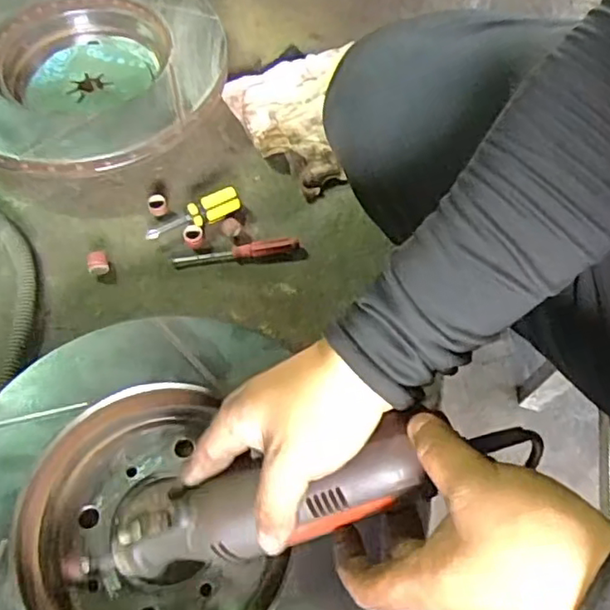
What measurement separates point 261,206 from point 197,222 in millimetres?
59

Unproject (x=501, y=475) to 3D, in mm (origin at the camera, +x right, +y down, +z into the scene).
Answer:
(77, 66, 242)

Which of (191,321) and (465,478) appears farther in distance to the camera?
(191,321)

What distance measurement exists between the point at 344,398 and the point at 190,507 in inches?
4.32

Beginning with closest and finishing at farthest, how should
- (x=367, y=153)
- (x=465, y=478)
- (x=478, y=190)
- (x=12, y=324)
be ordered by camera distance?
(x=465, y=478) → (x=478, y=190) → (x=367, y=153) → (x=12, y=324)

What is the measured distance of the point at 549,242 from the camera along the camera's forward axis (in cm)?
27.5

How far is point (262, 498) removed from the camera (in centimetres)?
28.9

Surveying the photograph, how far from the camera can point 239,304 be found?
480 millimetres

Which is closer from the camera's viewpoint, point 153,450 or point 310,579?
point 310,579

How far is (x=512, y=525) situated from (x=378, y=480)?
0.080 m

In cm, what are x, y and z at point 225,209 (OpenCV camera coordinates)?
(-6.5, -7.9, 49.5)

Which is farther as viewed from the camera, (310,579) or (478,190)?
(310,579)

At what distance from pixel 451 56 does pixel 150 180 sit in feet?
0.916

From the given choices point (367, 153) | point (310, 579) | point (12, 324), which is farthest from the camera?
point (12, 324)

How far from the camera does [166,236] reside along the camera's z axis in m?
0.491

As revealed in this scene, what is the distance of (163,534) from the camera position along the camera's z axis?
0.329 m

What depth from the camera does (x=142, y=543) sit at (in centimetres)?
33.4

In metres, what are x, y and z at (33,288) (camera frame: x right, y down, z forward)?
(-0.211, -0.013, 0.472)

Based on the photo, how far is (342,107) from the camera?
38.0 cm

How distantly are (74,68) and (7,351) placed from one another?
0.285 m

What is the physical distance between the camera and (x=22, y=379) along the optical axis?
1.279ft

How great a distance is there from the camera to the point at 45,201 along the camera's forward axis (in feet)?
1.661

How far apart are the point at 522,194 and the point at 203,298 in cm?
27.5
